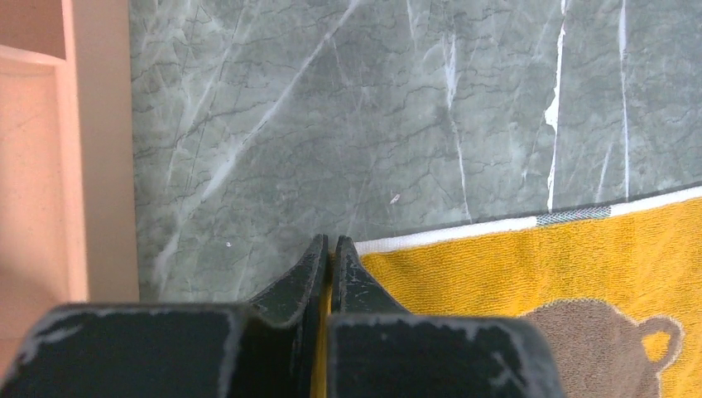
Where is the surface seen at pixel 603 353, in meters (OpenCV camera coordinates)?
(0.144, 0.086, 0.200)

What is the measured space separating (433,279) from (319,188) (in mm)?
69

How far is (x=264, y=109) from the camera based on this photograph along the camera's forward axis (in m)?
0.142

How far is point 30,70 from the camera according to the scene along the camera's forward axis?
3.62 inches

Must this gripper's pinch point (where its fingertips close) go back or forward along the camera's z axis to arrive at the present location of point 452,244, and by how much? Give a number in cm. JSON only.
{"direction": "forward", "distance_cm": 1.9}

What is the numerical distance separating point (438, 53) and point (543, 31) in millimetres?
57

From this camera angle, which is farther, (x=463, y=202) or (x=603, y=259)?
(x=603, y=259)

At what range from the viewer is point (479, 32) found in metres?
0.161

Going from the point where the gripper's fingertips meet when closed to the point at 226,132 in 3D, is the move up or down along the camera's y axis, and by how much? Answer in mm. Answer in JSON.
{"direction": "up", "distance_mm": 44}

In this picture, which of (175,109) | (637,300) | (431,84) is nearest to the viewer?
(175,109)

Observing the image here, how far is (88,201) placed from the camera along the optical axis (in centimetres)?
9.5

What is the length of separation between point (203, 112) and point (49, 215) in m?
0.060

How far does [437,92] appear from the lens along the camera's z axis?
0.159 metres

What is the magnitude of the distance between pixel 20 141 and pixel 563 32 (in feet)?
0.718

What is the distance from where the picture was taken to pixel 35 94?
0.319 feet

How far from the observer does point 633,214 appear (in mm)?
194

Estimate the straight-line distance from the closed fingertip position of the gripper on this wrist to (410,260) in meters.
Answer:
0.038

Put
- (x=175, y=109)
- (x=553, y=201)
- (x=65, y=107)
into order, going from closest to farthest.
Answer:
(x=65, y=107), (x=175, y=109), (x=553, y=201)

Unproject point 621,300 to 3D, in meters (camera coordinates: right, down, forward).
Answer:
(0.153, 0.056, 0.199)

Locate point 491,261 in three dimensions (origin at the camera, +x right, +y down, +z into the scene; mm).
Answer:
(69, 30, 175)

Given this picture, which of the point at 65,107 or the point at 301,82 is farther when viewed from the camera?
the point at 301,82

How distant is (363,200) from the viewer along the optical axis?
0.513 ft

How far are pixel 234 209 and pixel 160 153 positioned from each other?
0.113 feet

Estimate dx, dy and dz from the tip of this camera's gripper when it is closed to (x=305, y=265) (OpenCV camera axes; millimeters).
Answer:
(-7, 2, -42)

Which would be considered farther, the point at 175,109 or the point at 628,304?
the point at 628,304

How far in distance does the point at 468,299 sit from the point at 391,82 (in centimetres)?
10.9

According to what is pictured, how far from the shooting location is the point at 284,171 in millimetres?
147
